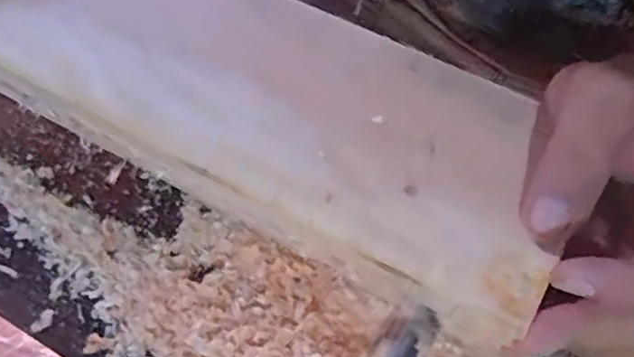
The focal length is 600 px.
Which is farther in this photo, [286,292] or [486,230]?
[286,292]

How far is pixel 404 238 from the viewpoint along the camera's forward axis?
0.263 metres

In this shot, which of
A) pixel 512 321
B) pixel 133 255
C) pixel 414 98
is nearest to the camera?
pixel 512 321

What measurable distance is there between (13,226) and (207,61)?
144 mm

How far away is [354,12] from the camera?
0.491 metres

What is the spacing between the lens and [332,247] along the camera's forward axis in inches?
10.97

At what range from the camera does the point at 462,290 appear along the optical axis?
0.828 feet

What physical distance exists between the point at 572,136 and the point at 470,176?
0.148 ft

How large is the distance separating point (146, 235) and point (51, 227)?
5.4cm

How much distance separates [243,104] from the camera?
0.966 ft

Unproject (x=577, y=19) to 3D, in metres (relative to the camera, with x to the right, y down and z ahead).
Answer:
(0.155, -0.094, 0.373)

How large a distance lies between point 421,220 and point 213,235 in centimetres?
12.2

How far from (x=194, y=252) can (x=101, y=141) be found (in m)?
0.078

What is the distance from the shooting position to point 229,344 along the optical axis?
0.294m

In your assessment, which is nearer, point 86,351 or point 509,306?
point 509,306

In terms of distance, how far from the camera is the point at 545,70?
445 mm

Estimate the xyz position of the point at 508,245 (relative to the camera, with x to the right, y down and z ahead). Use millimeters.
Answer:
(83, 30, 262)

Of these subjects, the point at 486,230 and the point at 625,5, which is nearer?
the point at 486,230

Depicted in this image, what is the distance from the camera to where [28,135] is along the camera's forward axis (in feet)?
1.158

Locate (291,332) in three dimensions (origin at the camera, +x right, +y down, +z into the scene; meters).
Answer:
(-0.013, 0.078, 0.297)

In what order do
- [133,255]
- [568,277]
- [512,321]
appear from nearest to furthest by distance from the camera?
[568,277]
[512,321]
[133,255]

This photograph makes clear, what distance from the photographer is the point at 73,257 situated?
1.060ft
